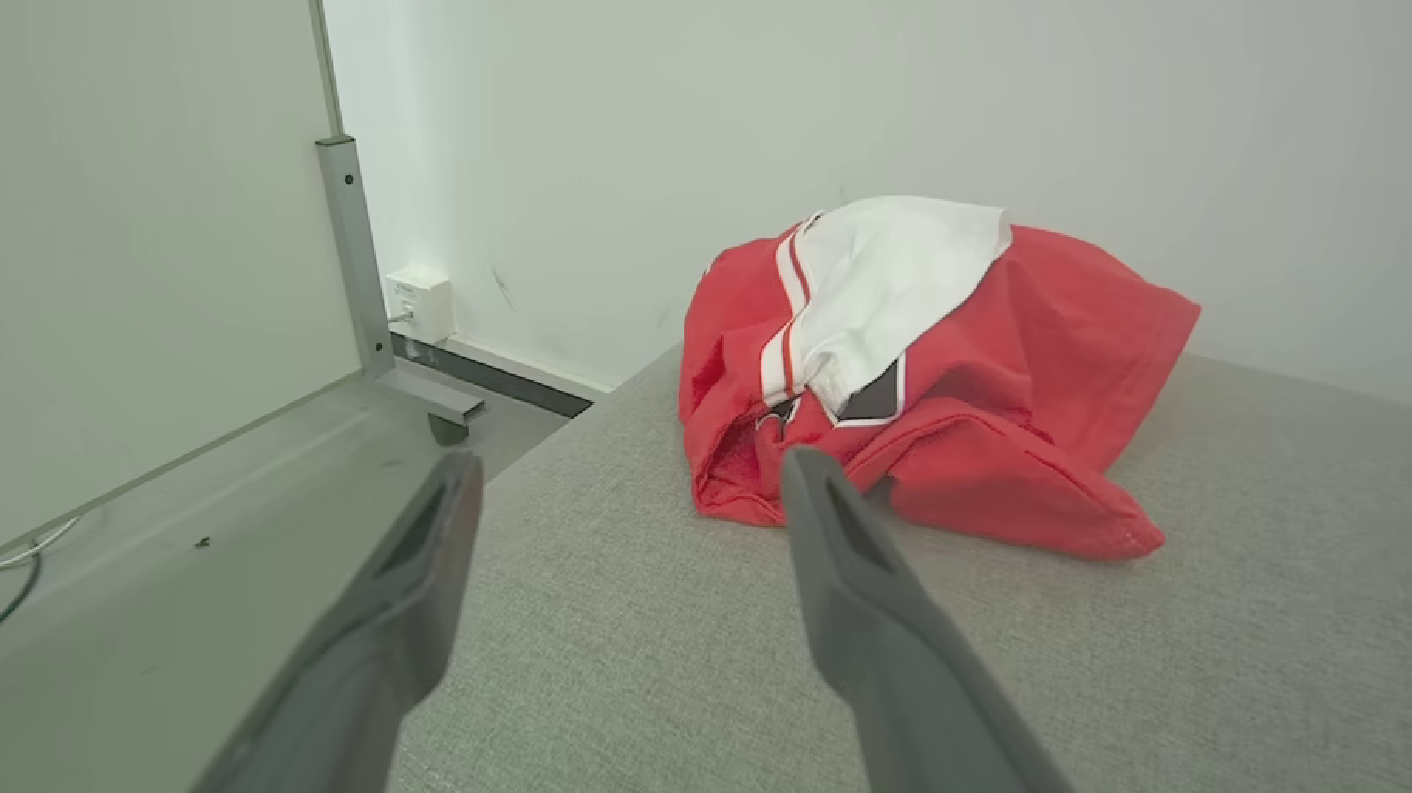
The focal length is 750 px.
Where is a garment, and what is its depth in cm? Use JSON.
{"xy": [996, 416], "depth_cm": 28.9}
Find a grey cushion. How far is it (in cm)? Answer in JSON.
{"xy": [1312, 691], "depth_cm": 24.3}
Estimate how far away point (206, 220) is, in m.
0.780
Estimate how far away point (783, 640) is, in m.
0.283
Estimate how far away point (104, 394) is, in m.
0.746
